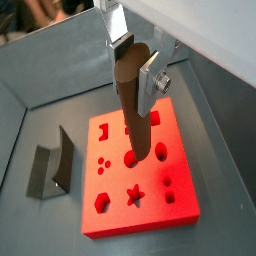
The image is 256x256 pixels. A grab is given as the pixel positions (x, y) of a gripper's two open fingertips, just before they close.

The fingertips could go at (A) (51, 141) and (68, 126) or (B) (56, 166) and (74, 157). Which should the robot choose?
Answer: B

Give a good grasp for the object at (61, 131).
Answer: [[56, 156], [74, 140]]

